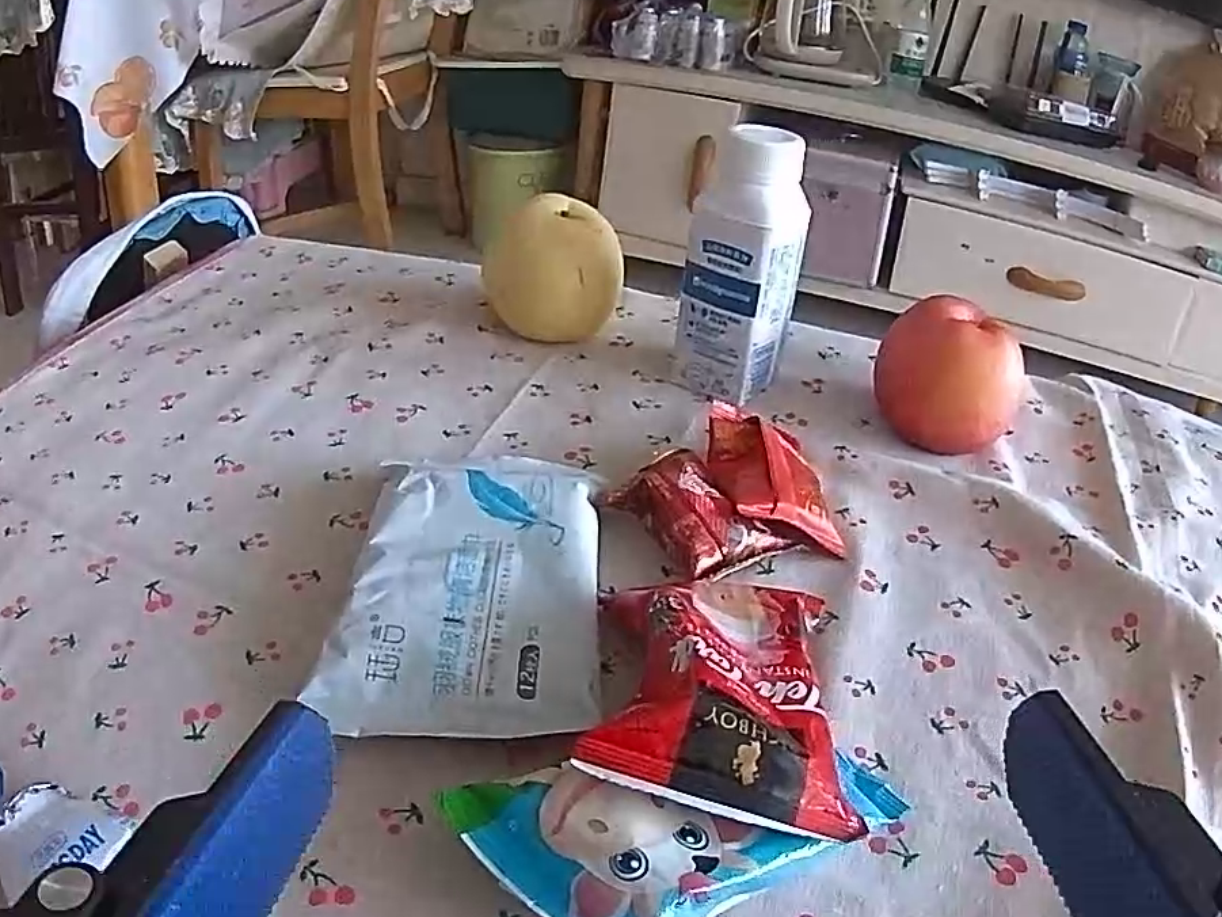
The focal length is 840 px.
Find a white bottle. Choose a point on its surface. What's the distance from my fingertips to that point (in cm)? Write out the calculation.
Where the fingertips would meet: at (683, 704), depth ≈ 12.9 cm
White bottle: at (742, 274), depth ≈ 38.4 cm
Forward = object depth − fingertip depth = 38.4 − 12.9 = 25.5 cm
Right of the fingertips ≈ 3.0 cm
Down from the fingertips ≈ -13.0 cm
Straight-line distance = √(forward² + right² + down²) = √(25.5² + 3.0² + (-13.0)²) = 28.8 cm
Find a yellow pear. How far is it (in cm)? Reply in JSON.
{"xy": [552, 265], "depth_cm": 42.7}
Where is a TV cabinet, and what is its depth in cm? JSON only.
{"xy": [1047, 254], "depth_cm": 131.2}
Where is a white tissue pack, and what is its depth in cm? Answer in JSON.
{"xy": [482, 605], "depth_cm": 27.2}
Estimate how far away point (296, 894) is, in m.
0.19
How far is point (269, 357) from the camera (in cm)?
42.4
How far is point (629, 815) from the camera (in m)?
0.20
